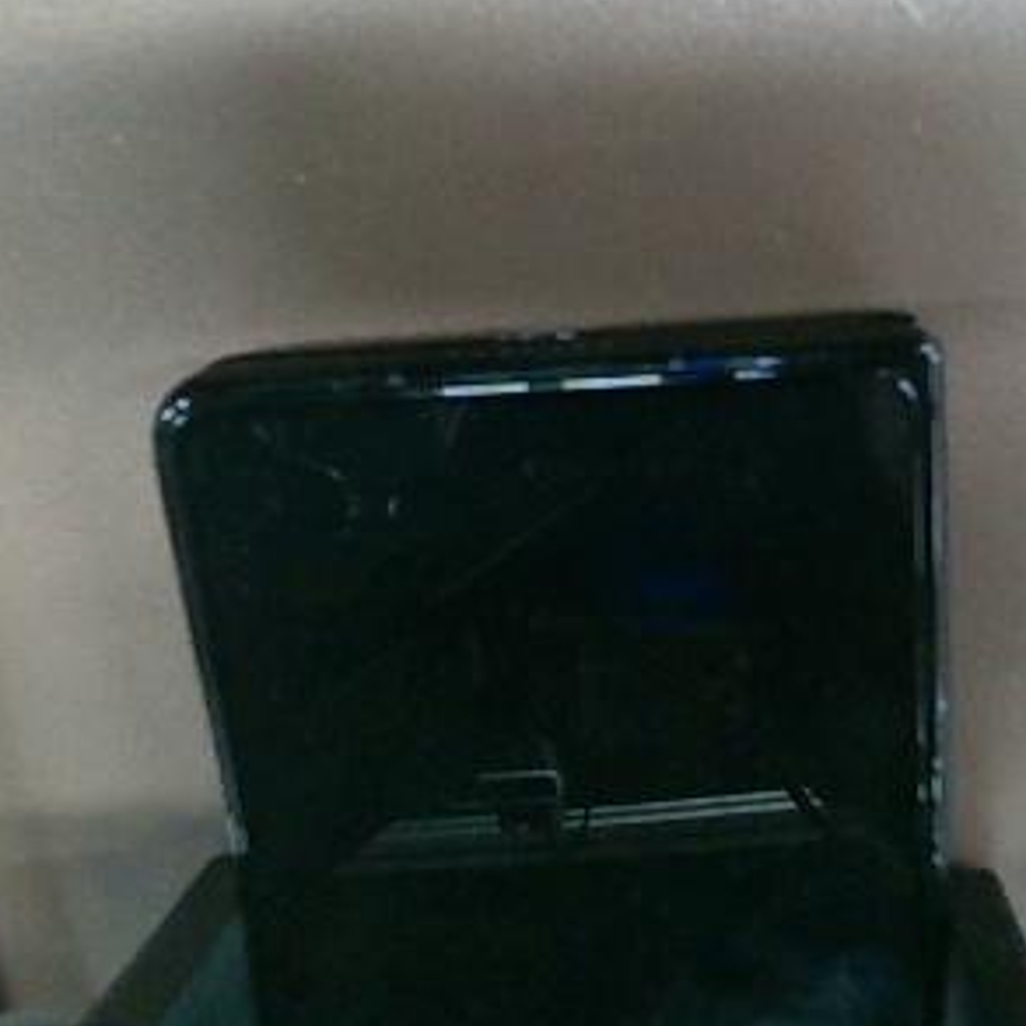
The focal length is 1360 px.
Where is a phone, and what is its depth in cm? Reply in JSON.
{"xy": [569, 611], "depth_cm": 12.9}
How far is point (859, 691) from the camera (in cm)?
13.1
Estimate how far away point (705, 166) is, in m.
0.127
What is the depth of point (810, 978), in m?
0.139
